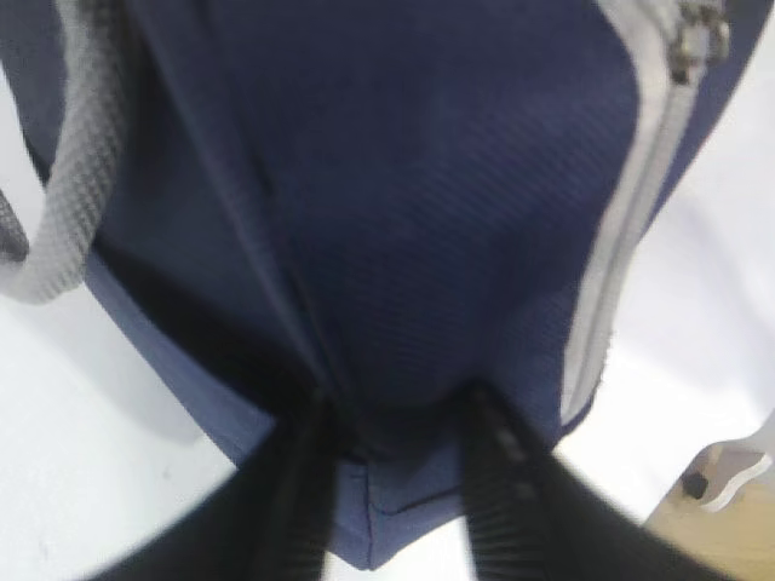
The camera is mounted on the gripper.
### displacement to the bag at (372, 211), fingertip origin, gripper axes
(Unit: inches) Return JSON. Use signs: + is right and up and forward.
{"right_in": -0.2, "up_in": 2.0, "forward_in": -0.8}

